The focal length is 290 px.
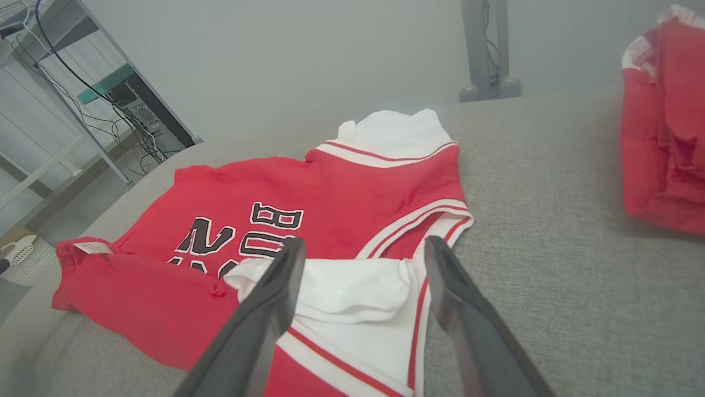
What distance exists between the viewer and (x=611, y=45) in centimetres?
45.9

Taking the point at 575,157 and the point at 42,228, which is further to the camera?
the point at 42,228

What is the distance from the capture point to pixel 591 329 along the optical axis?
0.13 m

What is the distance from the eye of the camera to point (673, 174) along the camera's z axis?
137 mm

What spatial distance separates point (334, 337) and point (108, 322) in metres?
0.22

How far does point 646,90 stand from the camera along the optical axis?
0.15 m

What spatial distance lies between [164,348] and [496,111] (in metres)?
0.35

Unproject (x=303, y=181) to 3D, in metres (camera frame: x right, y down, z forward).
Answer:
(-0.047, -0.016, 0.291)

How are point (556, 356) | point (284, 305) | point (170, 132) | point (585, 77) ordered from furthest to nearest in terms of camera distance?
point (170, 132) > point (585, 77) > point (556, 356) > point (284, 305)

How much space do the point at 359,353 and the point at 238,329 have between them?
106mm

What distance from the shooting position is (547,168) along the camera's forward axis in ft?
0.68

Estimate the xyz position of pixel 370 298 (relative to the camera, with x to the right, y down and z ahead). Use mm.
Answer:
(10, 57, 168)

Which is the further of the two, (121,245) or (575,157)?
(121,245)

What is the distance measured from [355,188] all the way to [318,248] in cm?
6.1

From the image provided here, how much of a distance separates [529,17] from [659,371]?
556 mm

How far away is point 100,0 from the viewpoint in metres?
0.71

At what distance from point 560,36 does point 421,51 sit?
24.2 centimetres

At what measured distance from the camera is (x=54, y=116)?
4.798ft

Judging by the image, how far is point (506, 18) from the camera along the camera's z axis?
495 millimetres

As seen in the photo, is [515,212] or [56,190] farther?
[56,190]

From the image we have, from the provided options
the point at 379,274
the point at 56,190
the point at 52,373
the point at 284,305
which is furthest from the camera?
the point at 56,190

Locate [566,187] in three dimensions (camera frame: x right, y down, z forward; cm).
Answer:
(14.3, -0.8, 19.1)

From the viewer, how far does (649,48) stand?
7.08 inches
